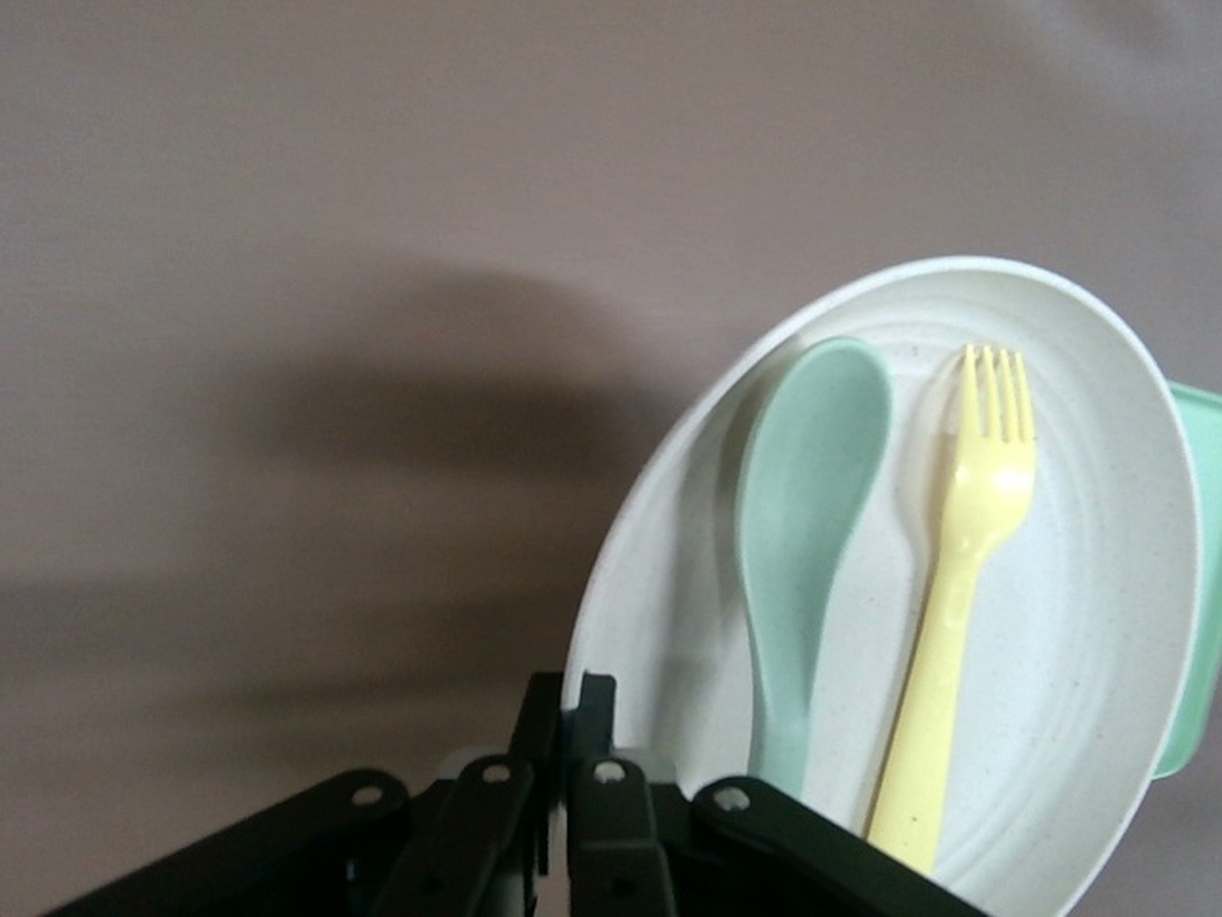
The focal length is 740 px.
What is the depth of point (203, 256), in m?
0.205
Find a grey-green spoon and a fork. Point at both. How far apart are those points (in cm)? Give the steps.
Grey-green spoon: pixel (816, 444), depth ≈ 16.0 cm
Fork: pixel (986, 505), depth ≈ 18.6 cm
Difference in the image plane ≈ 5.2 cm
Depth difference = 18.6 - 16.0 = 2.6 cm
Straight-line distance = √(difference in the image plane² + depth difference²) = √(5.2² + 2.6²) = 5.8 cm
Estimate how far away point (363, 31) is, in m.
0.215
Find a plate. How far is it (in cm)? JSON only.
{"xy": [1083, 621], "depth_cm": 21.7}
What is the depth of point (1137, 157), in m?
0.410
